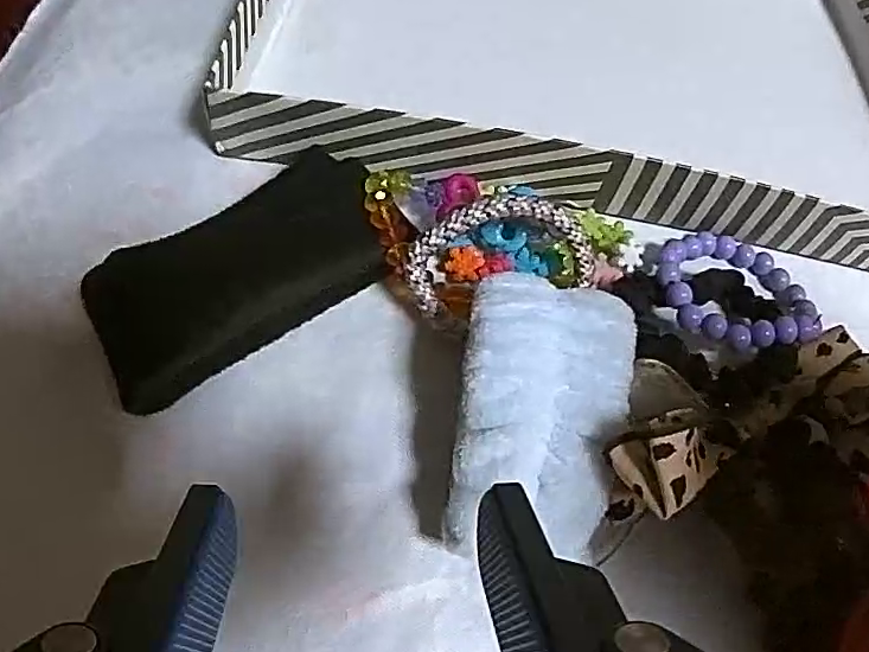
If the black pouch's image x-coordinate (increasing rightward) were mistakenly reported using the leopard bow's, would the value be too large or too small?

Too large

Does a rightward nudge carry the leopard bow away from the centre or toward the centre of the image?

Away from the centre

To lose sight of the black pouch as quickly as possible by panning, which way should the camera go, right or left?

Right

